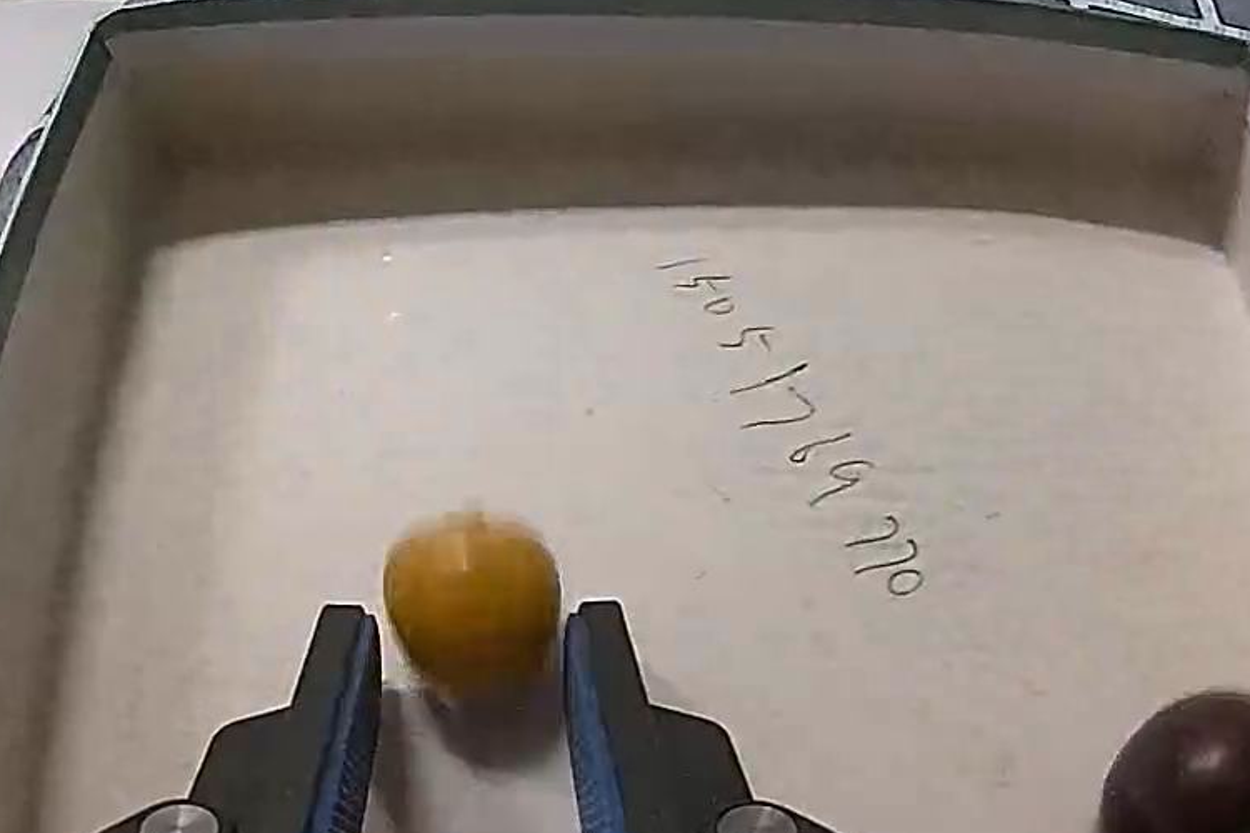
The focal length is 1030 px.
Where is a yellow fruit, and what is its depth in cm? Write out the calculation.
Pixel: (467, 582)
Opposite edges: (457, 516), (492, 691)
Apparent size = sqrt((492 - 457)^2 + (691 - 516)^2) = 178 px
True size: about 2.1 cm
Depth = focal length * true size / apparent size = 1030 * 2.1 / 178 = 12.2 cm
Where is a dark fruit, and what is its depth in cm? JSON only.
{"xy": [1199, 785], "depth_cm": 9.2}
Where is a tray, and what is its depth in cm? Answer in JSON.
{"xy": [347, 265], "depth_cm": 16.4}
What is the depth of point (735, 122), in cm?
16.2
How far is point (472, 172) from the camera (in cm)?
16.9
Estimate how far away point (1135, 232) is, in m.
0.16
